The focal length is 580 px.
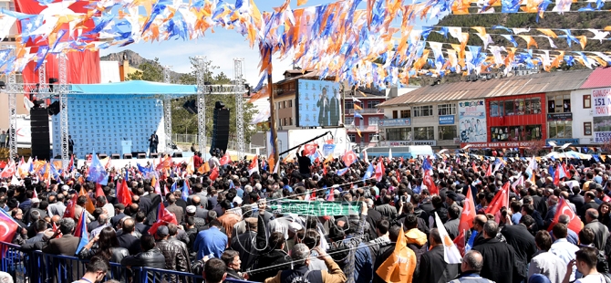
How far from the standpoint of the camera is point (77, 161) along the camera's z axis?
29.4 metres

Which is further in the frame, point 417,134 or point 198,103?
point 417,134

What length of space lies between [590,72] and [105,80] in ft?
141

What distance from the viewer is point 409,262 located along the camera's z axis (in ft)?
17.6

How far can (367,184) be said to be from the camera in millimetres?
14164

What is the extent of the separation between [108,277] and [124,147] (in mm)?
30775

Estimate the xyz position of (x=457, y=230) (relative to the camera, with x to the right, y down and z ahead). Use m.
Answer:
(1.96, 1.15, 7.44)

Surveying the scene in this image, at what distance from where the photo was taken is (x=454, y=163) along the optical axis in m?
21.0

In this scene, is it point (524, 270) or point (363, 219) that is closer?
point (524, 270)

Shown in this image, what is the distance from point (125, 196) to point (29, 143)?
3429 centimetres

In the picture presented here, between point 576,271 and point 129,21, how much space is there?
10157mm

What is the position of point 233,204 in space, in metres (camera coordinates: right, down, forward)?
(-1.23, 1.07, 9.77)

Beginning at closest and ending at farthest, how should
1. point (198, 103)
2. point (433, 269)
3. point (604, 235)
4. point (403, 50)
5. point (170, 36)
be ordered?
point (433, 269)
point (604, 235)
point (170, 36)
point (403, 50)
point (198, 103)

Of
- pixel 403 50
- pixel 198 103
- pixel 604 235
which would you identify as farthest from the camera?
pixel 198 103

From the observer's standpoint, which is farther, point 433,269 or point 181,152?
point 181,152

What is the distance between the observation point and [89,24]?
1321cm

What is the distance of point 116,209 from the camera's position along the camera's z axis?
8914 millimetres

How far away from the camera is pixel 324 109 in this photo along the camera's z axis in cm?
3909

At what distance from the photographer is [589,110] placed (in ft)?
141

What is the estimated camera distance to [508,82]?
5056cm

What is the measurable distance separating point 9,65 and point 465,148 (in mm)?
38215

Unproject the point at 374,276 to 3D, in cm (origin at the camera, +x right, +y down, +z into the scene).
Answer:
(66, 130, 557)

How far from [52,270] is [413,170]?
12.4m
